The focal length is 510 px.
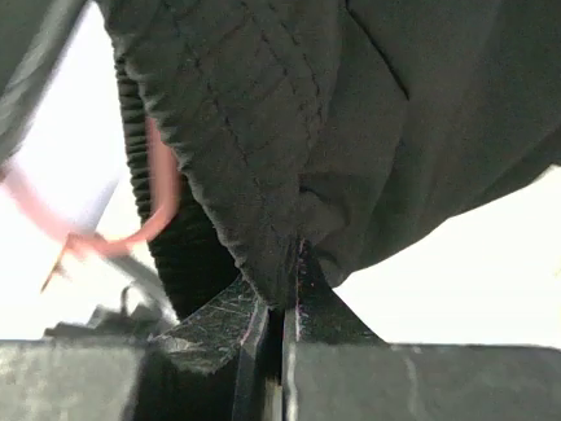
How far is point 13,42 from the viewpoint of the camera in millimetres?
97

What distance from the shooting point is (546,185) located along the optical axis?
36.8cm

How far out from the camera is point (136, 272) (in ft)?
1.992

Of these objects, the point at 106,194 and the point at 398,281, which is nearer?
the point at 398,281

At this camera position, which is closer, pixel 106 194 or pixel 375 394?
pixel 375 394

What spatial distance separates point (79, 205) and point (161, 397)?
711 millimetres

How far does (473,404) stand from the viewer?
0.031 metres

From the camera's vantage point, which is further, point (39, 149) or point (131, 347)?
point (39, 149)

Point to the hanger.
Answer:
(163, 191)

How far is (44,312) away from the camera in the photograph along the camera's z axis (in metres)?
0.690

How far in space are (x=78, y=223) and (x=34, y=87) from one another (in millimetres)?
651

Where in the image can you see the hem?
(270,180)

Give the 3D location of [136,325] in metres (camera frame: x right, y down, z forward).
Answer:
(-0.123, 0.098, 0.444)

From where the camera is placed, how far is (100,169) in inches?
27.54

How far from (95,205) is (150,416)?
2.340ft

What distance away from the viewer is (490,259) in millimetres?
376

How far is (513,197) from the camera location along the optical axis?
1.244 feet

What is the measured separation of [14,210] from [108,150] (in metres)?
0.137

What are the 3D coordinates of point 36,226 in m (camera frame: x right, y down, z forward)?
(-0.315, 0.020, 0.673)
